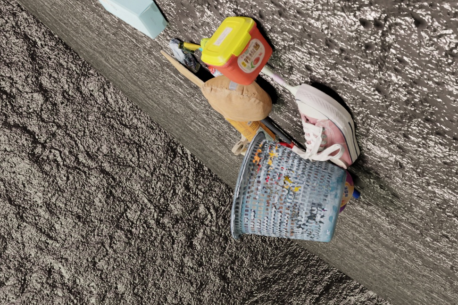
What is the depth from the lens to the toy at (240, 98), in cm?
91.8
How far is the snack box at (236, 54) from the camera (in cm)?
68.8
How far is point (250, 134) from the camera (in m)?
1.084
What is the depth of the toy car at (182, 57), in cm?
103.0
